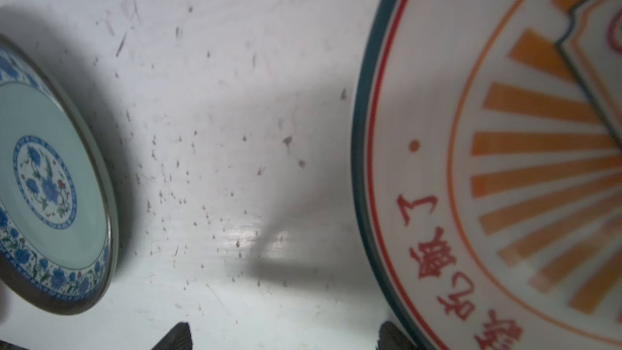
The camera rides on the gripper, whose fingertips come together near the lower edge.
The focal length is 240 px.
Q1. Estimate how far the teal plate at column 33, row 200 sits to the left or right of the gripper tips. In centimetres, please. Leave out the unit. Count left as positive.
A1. +16.0

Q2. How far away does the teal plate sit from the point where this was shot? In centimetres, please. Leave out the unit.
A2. 15.1

